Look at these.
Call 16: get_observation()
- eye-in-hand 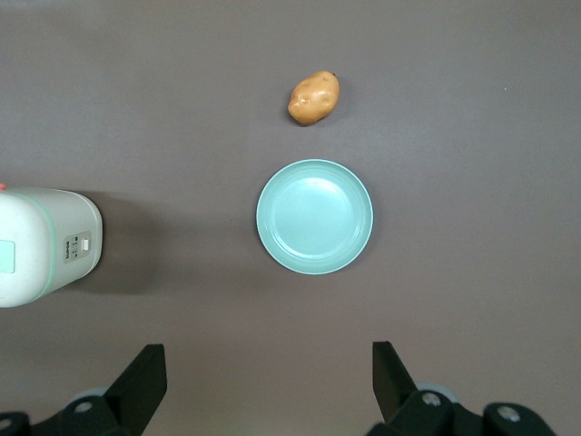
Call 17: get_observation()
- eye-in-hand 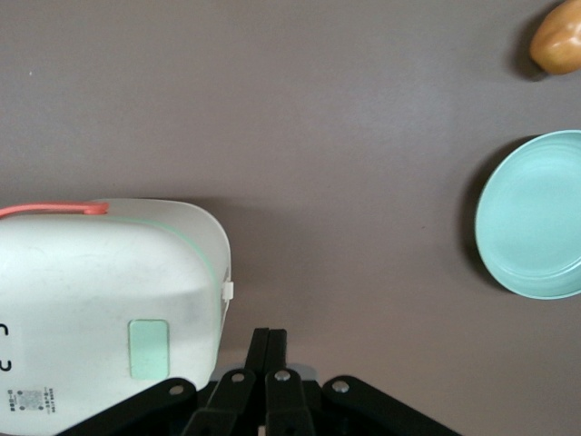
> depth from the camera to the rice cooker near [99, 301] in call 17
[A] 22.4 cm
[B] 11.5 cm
[A] 22.4 cm
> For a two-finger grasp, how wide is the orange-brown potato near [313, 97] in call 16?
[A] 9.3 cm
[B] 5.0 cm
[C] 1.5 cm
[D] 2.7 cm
[A] 9.3 cm
